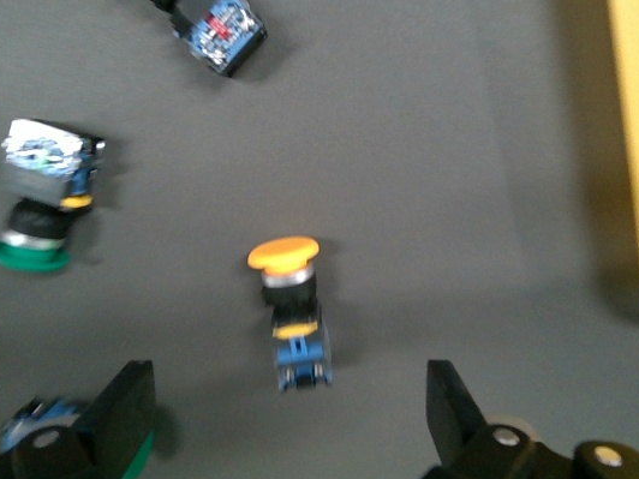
the yellow-capped button at (282, 256) grip opening - 1.5 inches.
